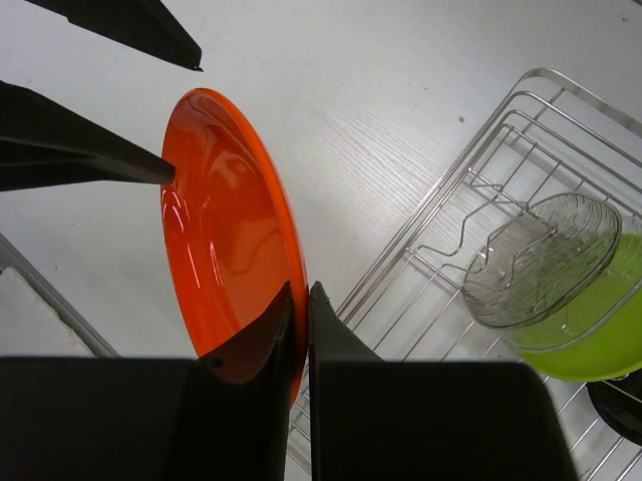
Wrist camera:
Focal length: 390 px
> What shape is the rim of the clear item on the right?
Round
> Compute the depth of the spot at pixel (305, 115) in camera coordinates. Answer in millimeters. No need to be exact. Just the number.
469
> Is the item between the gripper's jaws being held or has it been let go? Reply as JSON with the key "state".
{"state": "held"}
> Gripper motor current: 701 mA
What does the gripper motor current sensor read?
701 mA
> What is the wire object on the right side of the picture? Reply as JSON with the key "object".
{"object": "dish rack"}
